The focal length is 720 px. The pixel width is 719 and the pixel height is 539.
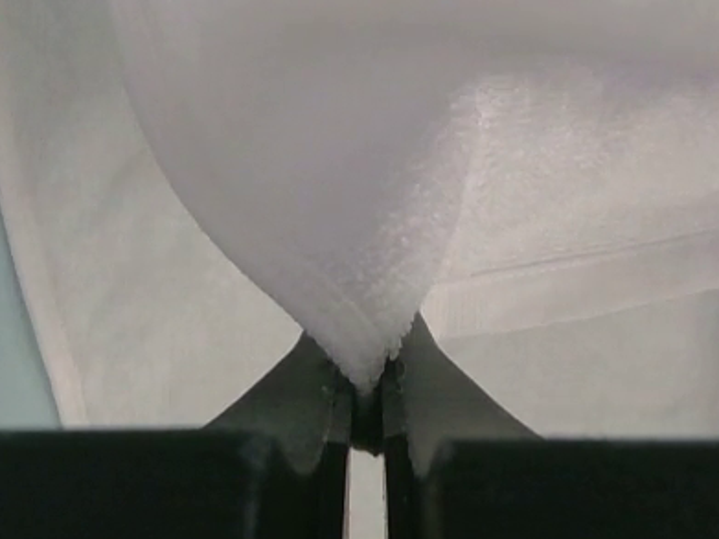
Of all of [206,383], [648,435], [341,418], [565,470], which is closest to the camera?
[565,470]

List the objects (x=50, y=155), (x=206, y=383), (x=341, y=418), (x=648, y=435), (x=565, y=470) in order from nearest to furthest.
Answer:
(x=565, y=470) < (x=341, y=418) < (x=50, y=155) < (x=206, y=383) < (x=648, y=435)

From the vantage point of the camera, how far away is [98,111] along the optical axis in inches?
8.73

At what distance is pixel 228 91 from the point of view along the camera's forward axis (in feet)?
0.755

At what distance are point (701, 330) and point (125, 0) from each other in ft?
1.093

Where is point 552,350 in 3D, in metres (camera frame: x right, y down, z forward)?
(0.090, 0.037, 0.336)

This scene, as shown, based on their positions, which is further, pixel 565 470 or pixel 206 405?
pixel 206 405

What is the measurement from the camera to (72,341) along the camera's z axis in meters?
0.231

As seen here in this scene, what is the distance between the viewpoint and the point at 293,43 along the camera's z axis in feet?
0.799

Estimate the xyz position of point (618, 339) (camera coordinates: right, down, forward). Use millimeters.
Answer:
(129, 35, 357)

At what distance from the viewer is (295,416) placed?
0.274 ft

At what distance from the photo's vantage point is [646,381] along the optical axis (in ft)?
1.228

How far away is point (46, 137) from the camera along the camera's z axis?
0.216 metres

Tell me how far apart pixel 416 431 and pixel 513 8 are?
253 millimetres

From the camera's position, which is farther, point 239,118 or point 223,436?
point 239,118

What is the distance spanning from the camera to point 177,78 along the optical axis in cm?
22.5

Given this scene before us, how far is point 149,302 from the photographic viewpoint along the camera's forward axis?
0.790 feet

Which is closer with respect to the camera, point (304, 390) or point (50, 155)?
point (304, 390)

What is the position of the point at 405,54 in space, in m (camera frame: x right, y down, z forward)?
(0.017, -0.078, 0.254)

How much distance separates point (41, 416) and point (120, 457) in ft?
0.717

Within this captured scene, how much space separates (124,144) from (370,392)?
0.159 metres

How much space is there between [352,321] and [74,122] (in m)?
0.141
